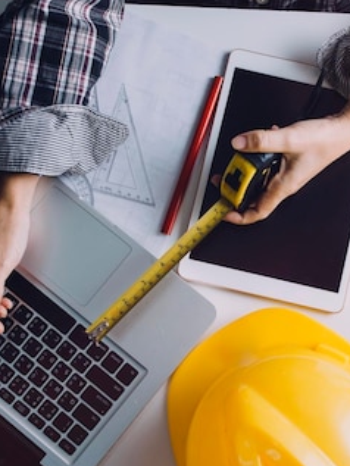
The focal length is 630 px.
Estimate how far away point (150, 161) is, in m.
0.74
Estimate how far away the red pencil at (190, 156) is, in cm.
72.8
